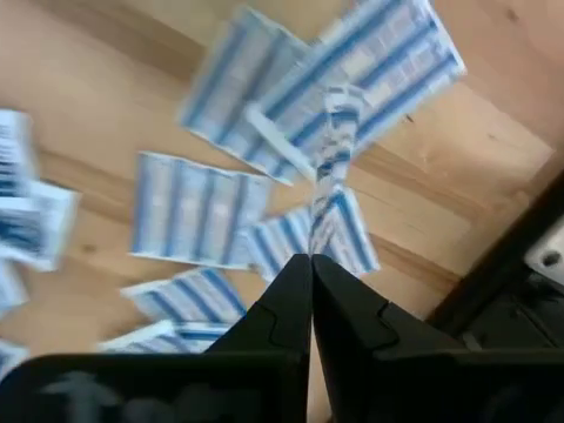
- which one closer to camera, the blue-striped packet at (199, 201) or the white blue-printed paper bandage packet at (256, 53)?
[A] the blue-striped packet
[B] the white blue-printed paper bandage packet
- B
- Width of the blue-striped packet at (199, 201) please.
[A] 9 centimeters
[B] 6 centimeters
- B
